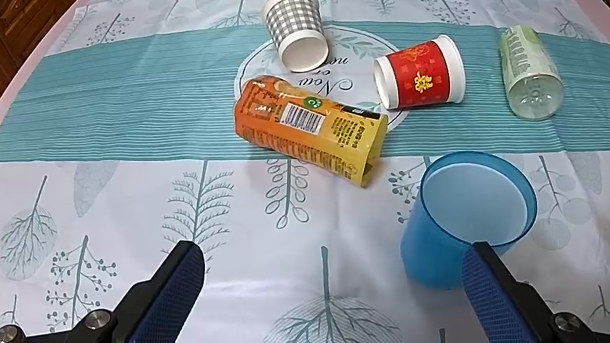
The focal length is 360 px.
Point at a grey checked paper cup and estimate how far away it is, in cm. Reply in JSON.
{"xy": [294, 28], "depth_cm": 36.7}
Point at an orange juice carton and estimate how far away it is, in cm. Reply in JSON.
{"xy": [310, 130], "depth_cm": 28.3}
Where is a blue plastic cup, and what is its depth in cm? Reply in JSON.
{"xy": [468, 218], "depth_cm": 18.9}
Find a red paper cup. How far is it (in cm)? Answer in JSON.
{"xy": [419, 81], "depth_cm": 32.7}
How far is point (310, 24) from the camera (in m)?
0.371
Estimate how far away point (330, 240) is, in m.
0.281
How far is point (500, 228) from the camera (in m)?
0.183
